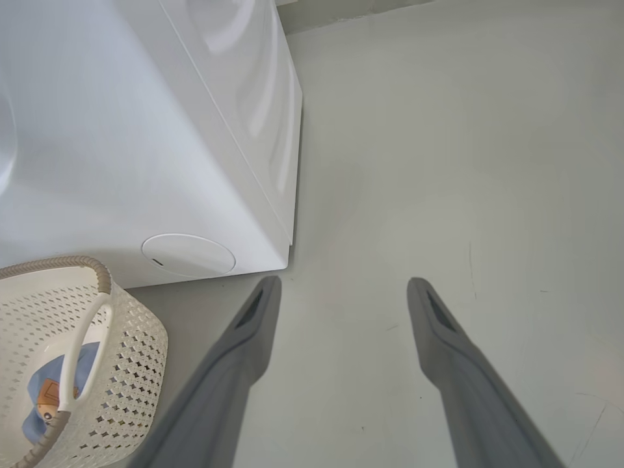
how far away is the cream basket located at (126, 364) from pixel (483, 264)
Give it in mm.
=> about 401 mm
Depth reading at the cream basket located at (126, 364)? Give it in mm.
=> about 333 mm
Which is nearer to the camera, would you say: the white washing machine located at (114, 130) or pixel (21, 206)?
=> the white washing machine located at (114, 130)
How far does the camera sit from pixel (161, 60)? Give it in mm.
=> about 211 mm
